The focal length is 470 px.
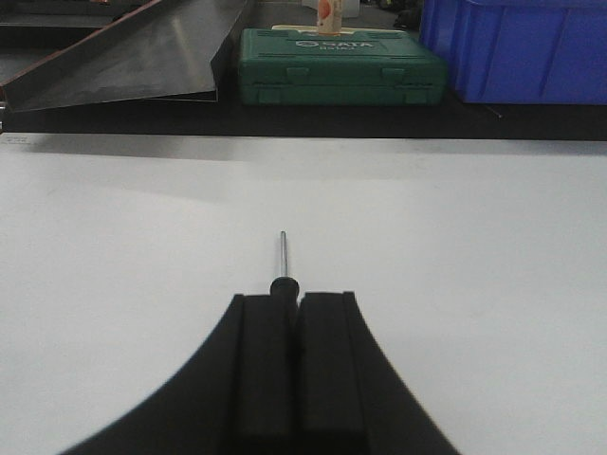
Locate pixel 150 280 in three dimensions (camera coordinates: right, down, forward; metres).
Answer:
(-0.135, 0.069, 0.445)

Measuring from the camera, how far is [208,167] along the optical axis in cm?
66.4

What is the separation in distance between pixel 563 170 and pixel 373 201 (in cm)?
31.2

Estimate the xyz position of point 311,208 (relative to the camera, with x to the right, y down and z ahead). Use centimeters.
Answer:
(2.3, 0.1, 57.3)

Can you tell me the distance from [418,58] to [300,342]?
2.547 feet

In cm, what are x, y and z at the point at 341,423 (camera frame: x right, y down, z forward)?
(0.7, 3.2, 7.0)

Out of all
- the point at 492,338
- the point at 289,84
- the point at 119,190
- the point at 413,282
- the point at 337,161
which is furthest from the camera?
the point at 289,84

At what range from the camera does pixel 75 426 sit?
1.036 feet

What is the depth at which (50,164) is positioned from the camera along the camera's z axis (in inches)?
25.88

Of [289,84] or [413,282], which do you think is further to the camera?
[289,84]

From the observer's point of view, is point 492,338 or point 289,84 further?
point 289,84

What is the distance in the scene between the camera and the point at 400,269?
47.2 cm

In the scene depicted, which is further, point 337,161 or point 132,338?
point 337,161

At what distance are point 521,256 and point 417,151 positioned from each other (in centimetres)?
27.8

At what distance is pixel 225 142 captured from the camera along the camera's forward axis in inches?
29.30

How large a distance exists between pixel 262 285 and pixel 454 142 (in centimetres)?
47.2

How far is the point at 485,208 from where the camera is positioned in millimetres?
585

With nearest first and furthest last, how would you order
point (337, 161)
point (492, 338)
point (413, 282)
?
point (492, 338), point (413, 282), point (337, 161)

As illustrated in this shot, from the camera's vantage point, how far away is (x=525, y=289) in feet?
1.477

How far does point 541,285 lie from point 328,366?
44.2cm

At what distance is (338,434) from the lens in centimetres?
6.8

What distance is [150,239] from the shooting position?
505 mm

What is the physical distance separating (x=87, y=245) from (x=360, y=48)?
0.577 meters
